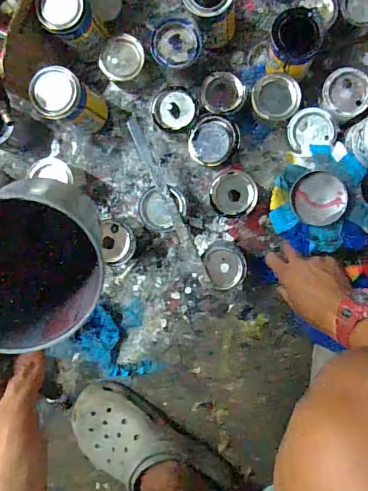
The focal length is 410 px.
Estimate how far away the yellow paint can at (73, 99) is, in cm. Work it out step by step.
Edge pixels: (29, 85), (108, 110)
Physical span ≈ 12.9 cm
Span in the image = √((108 - 29)² + (110 - 85)²) = 83 px
Distance = focal length × physical span / span in the image = 410 × 12.9 / 83 = 63.7 cm
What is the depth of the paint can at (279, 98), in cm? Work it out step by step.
Edge pixels: (250, 98), (302, 98)
Physical span ≈ 8.2 cm
Span in the image = 302 - 250 = 52 px
Distance = focal length × physical span / span in the image = 410 × 8.2 / 52 = 64.7 cm
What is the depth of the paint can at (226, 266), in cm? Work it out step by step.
Edge pixels: (224, 241), (224, 291)
Physical span ≈ 8.0 cm
Span in the image = 291 - 241 = 50 px
Distance = focal length × physical span / span in the image = 410 × 8.0 / 50 = 65.6 cm
